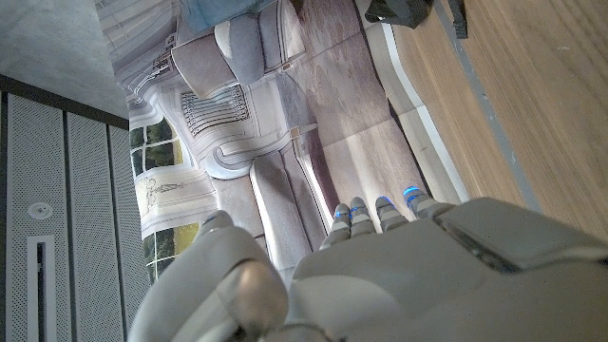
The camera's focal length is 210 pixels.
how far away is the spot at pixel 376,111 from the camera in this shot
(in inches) The camera is 18.5 inches from the spot at pixel 376,111.
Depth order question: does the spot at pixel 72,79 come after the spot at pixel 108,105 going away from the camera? no
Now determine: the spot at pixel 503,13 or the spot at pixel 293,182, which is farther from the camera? The spot at pixel 293,182 is deeper.
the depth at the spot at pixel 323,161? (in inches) 19.0 inches, roughly.
